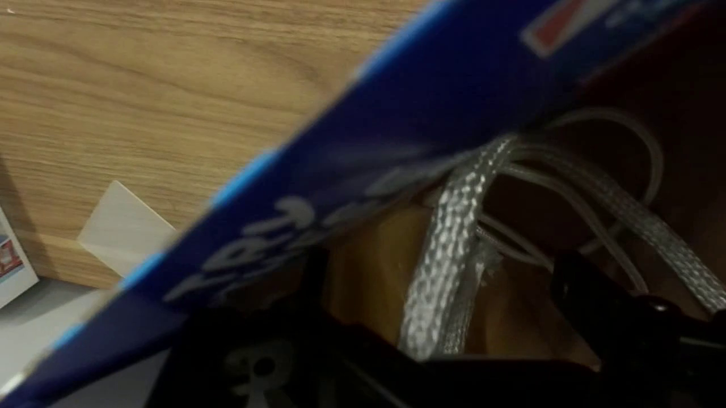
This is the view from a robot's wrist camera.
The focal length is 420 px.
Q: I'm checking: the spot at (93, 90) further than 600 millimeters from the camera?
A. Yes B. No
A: B. No
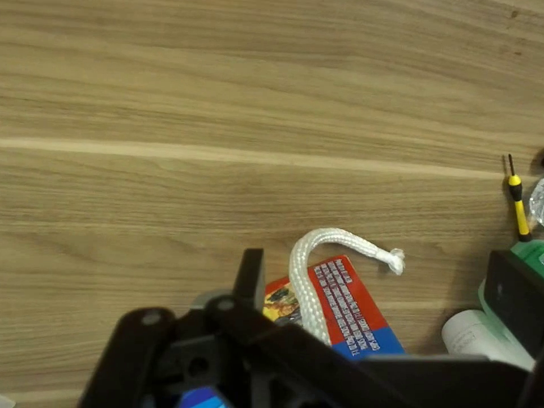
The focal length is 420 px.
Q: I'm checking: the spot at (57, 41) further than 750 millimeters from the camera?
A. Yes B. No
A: B. No
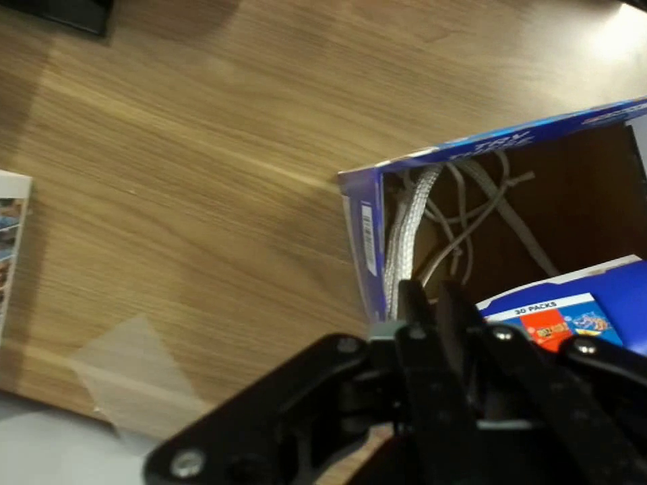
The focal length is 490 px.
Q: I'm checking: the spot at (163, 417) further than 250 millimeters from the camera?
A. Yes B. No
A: A. Yes
